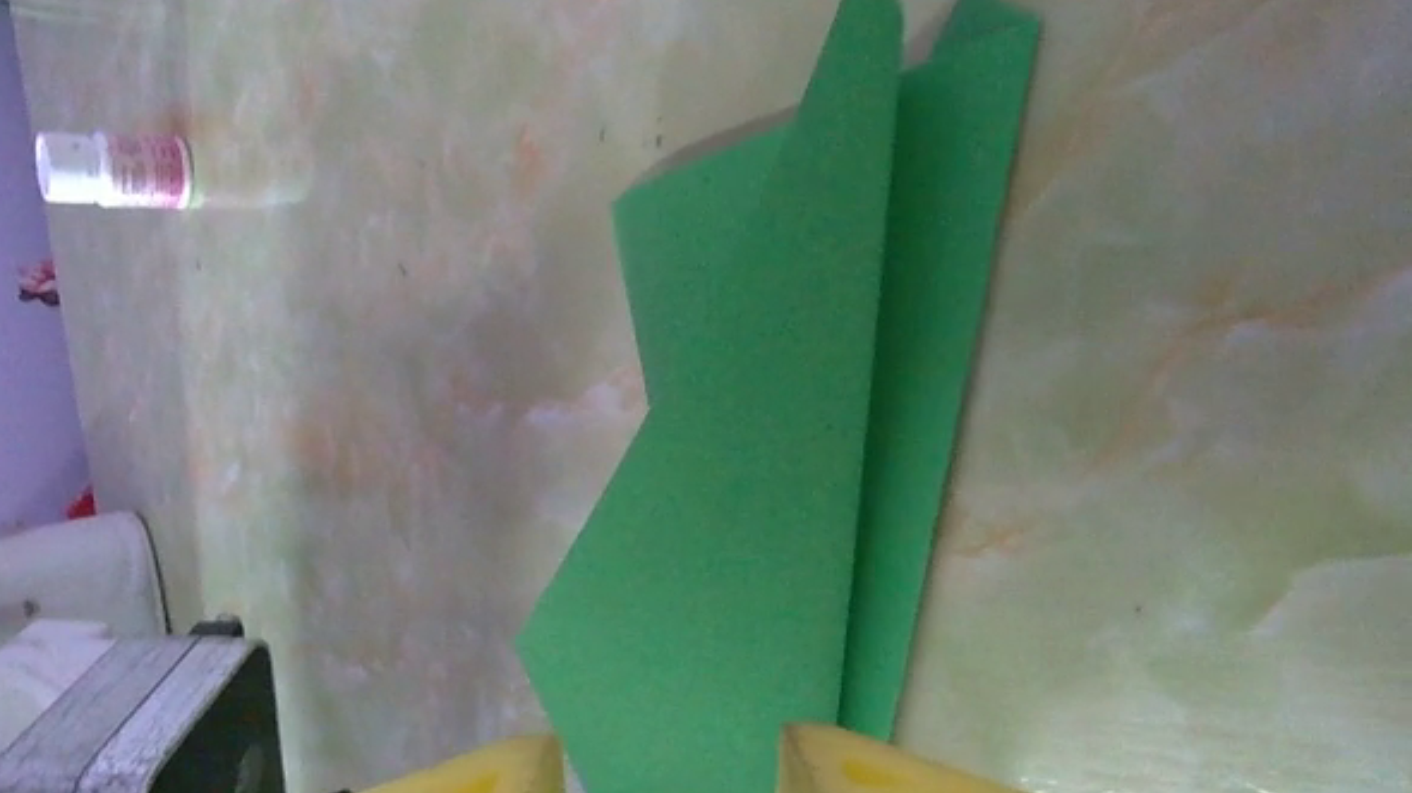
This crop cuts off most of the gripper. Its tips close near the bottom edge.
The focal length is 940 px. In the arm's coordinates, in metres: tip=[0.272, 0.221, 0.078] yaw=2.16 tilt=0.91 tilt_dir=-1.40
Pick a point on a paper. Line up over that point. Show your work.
Paper: at (777, 525)
Going straight down, the gripper lands at: (1009, 620)
Error right in the picture ≈ -0.018 m
Error up in the picture ≈ 0.016 m
Picture right, in the arm's axes = (cos(yaw), sin(yaw)) = (cos(2.16), sin(2.16)) = (-0.556, 0.831)
Picture up, in the arm's axes = (-sin(yaw), cos(yaw)) = (-0.831, -0.556)
Move = error right × picture right + error up × picture up = -0.018 × (-0.556, 0.831) + 0.016 × (-0.831, -0.556) = (-0.003, -0.024) m
Goal = tip + move = (0.272, 0.221) + (-0.003, -0.024) = (0.269, 0.197) m
Distance to move = √((-0.003)² + (-0.024)²) = 0.024 m
Lined up to begin with (within 0.02 m)? 0.024 ≥ 0.02, so no
